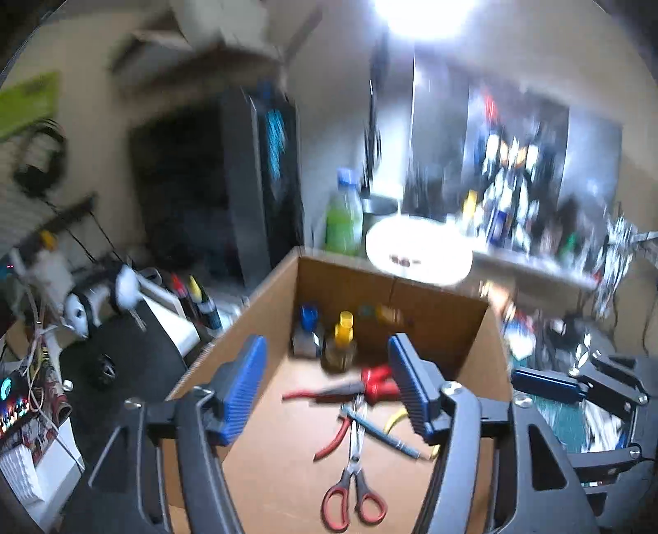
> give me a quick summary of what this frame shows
A gripper with blue-padded fingers is over an open cardboard box holding scissors, pliers and small bottles, with a cluttered workspace behind it.
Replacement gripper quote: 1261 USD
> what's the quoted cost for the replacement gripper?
The replacement gripper is quoted at 1261 USD.
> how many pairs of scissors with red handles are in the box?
There is one pair of red-handled scissors in the box.
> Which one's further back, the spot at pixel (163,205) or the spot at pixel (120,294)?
spot at pixel (163,205)
